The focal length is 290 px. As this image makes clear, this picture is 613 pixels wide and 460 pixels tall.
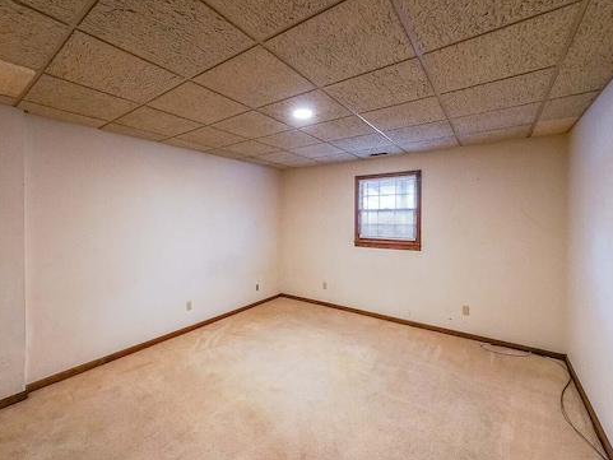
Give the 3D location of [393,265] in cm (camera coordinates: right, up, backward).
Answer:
(117, -50, -427)

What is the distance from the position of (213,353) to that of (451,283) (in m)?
3.00

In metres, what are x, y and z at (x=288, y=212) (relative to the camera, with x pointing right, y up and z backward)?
(-0.37, 0.33, -5.21)

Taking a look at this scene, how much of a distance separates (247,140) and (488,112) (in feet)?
7.33

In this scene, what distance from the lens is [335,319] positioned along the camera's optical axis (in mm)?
4298

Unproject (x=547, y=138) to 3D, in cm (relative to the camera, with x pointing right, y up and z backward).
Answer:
(248, 97, -333)

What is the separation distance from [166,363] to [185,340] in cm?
55

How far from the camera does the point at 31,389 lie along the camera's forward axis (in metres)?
2.23

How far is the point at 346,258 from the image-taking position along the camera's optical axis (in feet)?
15.3

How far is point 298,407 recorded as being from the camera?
2300mm

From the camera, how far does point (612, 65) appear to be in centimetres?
182

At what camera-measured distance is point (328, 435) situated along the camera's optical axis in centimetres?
202

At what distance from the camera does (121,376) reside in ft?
8.34

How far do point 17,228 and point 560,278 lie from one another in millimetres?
5100

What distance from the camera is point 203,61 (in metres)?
1.53

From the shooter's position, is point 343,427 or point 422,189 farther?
point 422,189

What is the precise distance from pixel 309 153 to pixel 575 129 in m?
2.61

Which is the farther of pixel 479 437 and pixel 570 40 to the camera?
pixel 479 437

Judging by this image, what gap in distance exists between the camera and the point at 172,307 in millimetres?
3454

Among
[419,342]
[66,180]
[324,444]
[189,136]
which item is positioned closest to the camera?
[324,444]

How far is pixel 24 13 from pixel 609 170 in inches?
131

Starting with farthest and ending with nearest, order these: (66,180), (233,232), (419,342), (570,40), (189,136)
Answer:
(233,232), (419,342), (189,136), (66,180), (570,40)

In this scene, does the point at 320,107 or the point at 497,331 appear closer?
the point at 320,107
